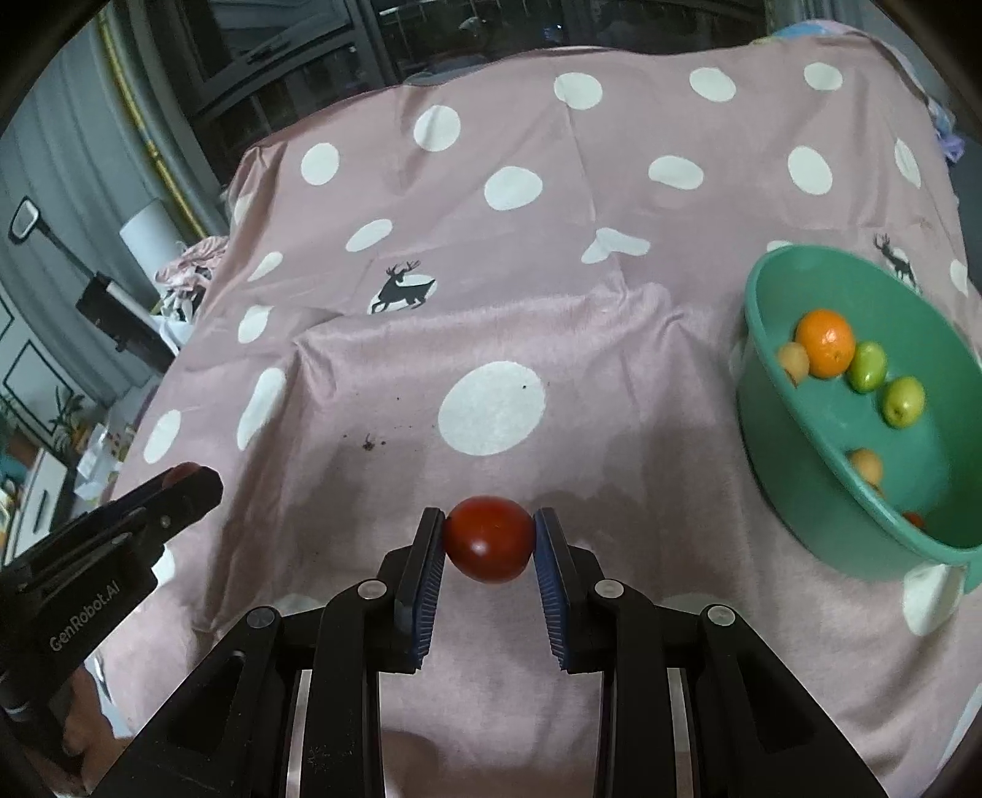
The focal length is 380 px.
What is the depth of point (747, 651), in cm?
5.2
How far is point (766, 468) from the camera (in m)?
0.138
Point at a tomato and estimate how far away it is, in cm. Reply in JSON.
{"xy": [489, 533], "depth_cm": 10.6}
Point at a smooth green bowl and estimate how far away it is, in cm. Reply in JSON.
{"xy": [799, 433], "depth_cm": 10.4}
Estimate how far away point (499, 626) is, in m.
0.154
